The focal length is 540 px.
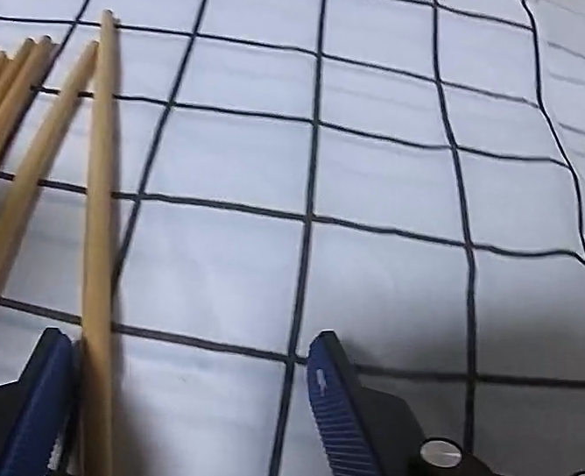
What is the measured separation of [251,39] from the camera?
0.631 feet

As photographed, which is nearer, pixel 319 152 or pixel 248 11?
pixel 319 152

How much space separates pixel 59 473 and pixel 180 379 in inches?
1.43

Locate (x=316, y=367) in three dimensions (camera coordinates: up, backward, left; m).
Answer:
(-0.028, -0.115, -0.006)

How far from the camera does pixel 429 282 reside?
144mm

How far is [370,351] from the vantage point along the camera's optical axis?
0.434 feet

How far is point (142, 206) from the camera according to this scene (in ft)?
0.475

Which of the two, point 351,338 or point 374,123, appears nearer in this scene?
point 351,338

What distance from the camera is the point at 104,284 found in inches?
5.10

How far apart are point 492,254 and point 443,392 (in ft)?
0.148

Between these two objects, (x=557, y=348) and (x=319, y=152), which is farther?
(x=319, y=152)

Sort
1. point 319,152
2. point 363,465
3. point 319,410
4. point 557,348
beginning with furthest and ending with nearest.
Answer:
point 319,152 → point 557,348 → point 319,410 → point 363,465

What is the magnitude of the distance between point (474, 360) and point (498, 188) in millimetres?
60

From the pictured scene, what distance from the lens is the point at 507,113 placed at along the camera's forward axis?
0.192m

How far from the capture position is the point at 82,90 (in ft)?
0.544

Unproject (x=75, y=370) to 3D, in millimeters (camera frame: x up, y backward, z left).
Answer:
(-30, -113, 48)

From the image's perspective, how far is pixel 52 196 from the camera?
0.465ft

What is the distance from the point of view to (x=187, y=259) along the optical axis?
0.138 meters

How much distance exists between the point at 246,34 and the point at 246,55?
1.3 cm

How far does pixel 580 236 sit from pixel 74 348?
6.09 inches

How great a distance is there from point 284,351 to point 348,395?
0.115ft

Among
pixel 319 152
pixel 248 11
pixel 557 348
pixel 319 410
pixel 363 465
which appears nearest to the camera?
pixel 363 465

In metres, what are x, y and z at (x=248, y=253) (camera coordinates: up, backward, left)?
(-0.004, -0.142, 0.012)
